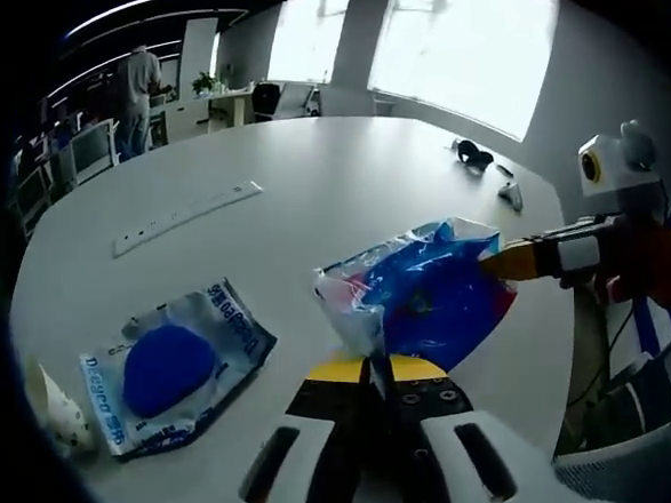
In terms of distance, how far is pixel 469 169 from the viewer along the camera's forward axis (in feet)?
2.39

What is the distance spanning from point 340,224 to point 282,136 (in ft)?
1.71

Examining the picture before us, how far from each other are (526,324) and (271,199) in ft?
1.45

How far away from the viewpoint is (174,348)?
0.17 m

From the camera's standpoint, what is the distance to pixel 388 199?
0.45 m

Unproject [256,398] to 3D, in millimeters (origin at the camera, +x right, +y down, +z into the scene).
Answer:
(-70, 120, 167)

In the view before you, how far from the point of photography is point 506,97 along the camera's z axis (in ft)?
4.42

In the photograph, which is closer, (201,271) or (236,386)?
(236,386)

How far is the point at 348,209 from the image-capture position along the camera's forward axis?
400 millimetres

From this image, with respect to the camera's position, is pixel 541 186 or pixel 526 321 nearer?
pixel 526 321

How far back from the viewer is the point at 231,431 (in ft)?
0.46

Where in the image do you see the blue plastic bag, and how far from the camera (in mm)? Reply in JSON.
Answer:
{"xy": [421, 296], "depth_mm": 144}

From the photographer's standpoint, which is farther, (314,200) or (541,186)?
(541,186)

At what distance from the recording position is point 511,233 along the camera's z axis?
1.376ft

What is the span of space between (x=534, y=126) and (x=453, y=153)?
4.365 feet

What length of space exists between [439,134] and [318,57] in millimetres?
2534

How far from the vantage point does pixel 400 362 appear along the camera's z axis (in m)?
0.10

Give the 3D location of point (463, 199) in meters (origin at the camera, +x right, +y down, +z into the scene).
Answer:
(0.302, -0.127, 0.510)

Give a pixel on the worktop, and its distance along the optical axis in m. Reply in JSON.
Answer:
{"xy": [324, 201], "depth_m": 0.414}
